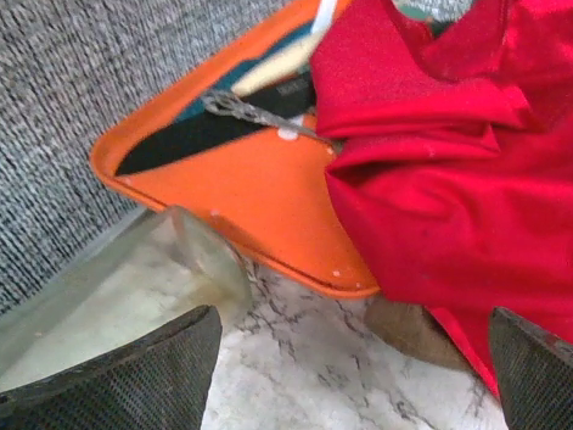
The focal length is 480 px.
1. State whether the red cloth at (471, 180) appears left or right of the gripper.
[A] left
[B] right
B
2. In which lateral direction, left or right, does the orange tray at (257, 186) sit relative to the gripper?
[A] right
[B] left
B
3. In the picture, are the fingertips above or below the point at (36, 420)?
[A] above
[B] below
A
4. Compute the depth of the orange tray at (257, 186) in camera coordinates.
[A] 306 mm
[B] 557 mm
A
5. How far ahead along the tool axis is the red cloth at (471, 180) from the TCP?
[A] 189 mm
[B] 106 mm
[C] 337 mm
B
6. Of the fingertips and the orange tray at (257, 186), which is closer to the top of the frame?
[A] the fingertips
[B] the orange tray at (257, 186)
B
